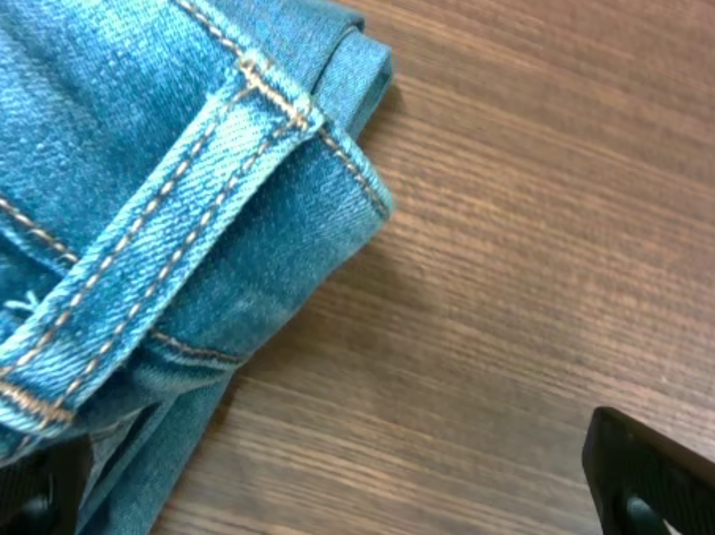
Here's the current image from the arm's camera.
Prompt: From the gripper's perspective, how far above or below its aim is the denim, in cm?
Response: up: 4.8 cm

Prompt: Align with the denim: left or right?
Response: left

